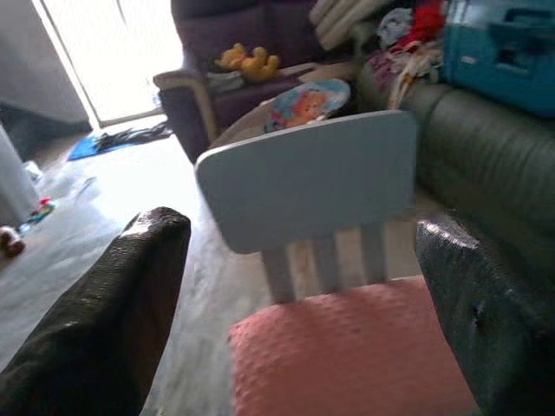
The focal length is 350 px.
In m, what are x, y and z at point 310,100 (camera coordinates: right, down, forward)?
(0.127, -0.455, 1.517)

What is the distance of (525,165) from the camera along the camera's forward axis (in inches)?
32.73

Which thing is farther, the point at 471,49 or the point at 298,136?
the point at 471,49

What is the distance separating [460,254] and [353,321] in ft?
1.612

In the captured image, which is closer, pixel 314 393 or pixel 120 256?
pixel 120 256

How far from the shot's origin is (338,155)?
54.2 cm

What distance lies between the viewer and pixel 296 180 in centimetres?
54.2

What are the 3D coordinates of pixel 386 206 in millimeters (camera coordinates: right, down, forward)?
(174, -1, 587)

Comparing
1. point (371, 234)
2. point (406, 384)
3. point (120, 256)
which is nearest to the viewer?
point (120, 256)

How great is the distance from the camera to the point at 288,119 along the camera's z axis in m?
1.536

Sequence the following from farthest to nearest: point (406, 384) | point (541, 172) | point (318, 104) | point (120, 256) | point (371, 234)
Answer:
point (318, 104), point (541, 172), point (371, 234), point (406, 384), point (120, 256)

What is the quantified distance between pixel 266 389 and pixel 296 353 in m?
0.064

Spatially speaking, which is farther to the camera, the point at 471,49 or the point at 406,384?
the point at 471,49

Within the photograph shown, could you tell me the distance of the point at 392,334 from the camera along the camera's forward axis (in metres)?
0.515

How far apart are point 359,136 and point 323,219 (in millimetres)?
141

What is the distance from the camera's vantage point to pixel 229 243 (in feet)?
1.837

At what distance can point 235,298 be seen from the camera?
104.7 centimetres

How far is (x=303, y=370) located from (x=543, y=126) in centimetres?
79.9

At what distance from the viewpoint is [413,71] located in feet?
3.986

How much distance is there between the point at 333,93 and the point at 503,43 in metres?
0.684

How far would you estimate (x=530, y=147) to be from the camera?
0.825m

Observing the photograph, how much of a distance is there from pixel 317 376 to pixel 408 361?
0.125 metres

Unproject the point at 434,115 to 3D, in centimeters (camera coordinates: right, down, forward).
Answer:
(47.5, -28.3, 109.3)
